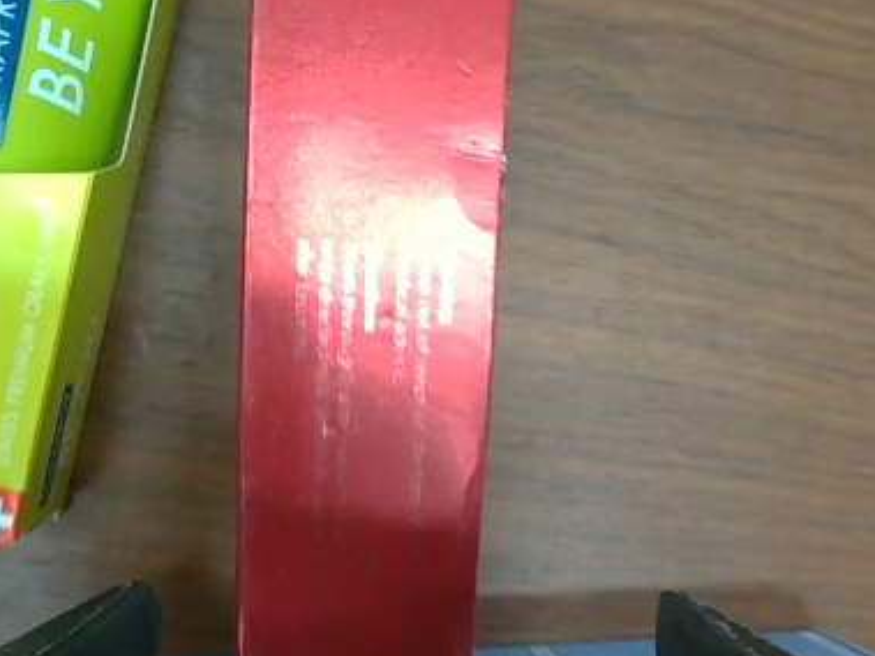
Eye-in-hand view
The Euclidean distance from the gripper fingertips to the yellow box located at (x=1, y=86) is 104 mm.
The approach depth from the fingertips to the red toothpaste box located at (x=379, y=63) is about 54 mm.
